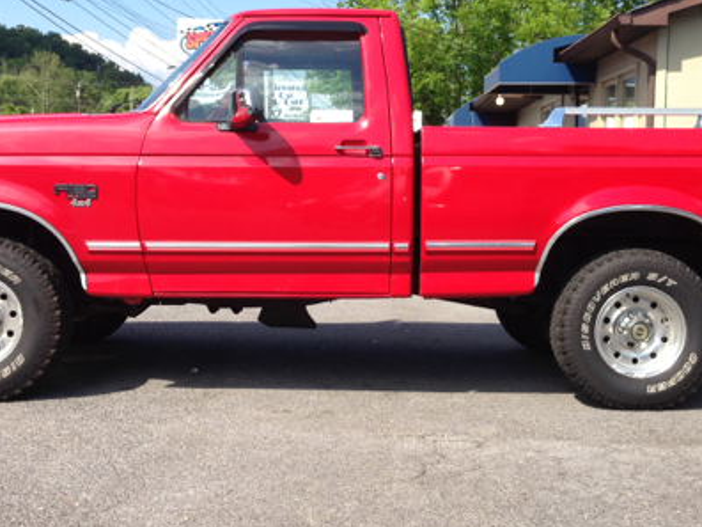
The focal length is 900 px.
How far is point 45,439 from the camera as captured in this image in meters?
4.34

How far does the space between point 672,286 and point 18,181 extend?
357 centimetres

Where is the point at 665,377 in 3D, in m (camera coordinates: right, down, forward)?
(1.71, 0.61, 4.91)

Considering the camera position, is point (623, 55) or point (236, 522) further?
point (623, 55)

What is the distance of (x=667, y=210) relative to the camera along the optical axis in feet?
15.8

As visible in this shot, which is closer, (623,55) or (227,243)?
(227,243)

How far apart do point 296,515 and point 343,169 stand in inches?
79.5

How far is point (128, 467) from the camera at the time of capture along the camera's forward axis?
13.0 ft

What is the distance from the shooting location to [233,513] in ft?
11.3

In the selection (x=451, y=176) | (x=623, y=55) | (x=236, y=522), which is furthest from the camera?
(x=623, y=55)

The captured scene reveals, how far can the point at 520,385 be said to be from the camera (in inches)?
219

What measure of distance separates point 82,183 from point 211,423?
1.45 m

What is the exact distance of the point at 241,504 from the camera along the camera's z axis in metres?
3.53

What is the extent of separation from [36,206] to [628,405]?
3.38 metres

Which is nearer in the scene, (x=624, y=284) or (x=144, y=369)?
(x=624, y=284)

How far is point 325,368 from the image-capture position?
235 inches

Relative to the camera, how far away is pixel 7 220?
5.15 m

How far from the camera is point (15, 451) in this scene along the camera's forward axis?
4.14m

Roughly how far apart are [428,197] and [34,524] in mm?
2510

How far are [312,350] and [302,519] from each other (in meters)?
3.18

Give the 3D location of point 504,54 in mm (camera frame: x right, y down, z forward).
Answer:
(4274, -5827, 24698)

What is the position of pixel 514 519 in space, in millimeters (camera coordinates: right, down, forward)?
(615, 954, 3428)

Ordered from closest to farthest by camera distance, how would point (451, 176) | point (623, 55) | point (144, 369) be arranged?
point (451, 176)
point (144, 369)
point (623, 55)
